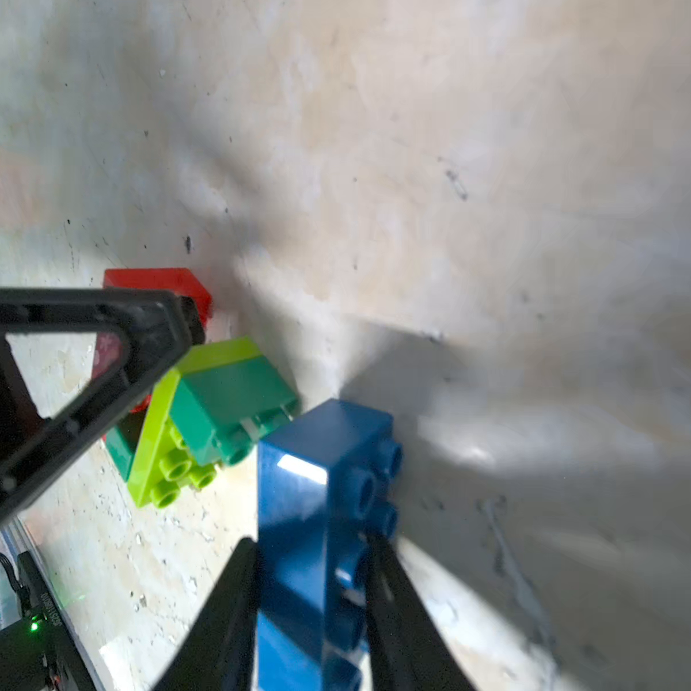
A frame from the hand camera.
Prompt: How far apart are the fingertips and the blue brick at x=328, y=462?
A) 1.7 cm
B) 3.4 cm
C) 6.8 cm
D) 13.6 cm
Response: B

